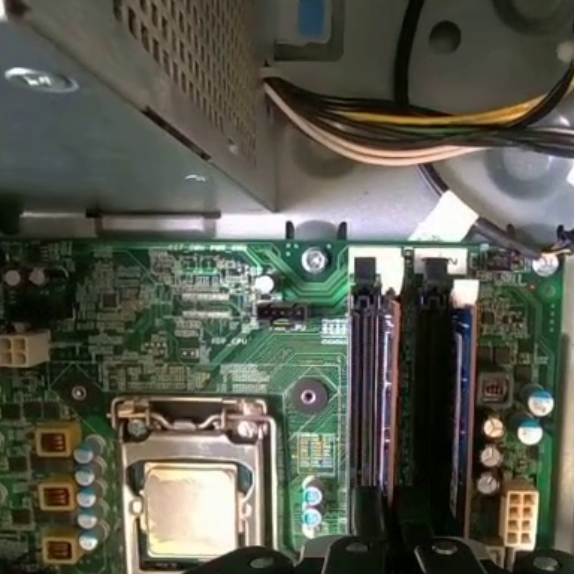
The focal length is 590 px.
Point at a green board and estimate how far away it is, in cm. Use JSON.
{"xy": [144, 319], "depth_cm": 18.8}
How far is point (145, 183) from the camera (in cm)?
12.7
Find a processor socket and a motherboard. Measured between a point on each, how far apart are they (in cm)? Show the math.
Processor socket: pixel (198, 455), depth ≈ 19.0 cm
Motherboard: pixel (100, 416), depth ≈ 19.3 cm
Offset in the image plane ≈ 3.5 cm
Depth offset = 19.3 - 19.0 = 0.3 cm
Straight-line distance = sqrt(offset in the image plane^2 + depth offset^2) = sqrt(3.5^2 + 0.3^2) = 3.5 cm
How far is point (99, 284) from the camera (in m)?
0.187
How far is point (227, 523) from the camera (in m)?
0.193
